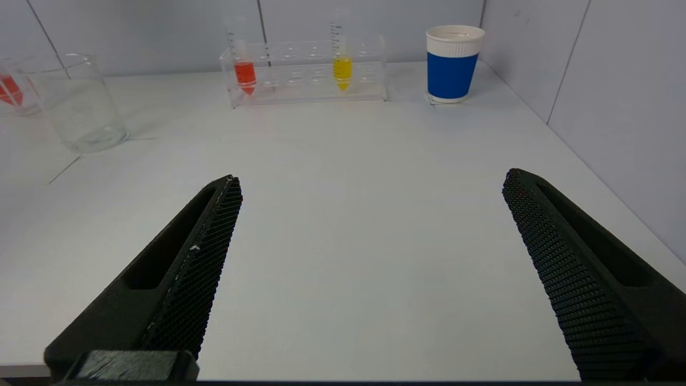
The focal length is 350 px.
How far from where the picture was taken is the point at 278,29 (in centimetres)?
63.2

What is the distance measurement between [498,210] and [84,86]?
1.559 feet

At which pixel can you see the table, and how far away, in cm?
[343,214], 32.5 cm

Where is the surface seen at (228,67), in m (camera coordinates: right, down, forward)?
(-0.175, -0.195, 0.520)

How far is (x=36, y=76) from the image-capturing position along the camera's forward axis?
38.0 centimetres

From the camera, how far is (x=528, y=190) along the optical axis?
0.104 metres

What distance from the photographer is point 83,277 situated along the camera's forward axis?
0.915ft

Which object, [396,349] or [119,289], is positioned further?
[396,349]

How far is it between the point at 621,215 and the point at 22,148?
2.276 ft

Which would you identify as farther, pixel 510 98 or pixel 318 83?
pixel 318 83

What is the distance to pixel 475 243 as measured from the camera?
288mm

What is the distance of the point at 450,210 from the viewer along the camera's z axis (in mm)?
321

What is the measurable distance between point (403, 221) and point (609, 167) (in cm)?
21.2

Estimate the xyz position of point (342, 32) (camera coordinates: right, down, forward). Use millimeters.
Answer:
(-5, -229, 482)

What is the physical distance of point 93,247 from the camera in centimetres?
30.6

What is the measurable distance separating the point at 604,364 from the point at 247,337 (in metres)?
0.208

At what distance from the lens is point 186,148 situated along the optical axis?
0.437m

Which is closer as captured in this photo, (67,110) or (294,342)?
(294,342)
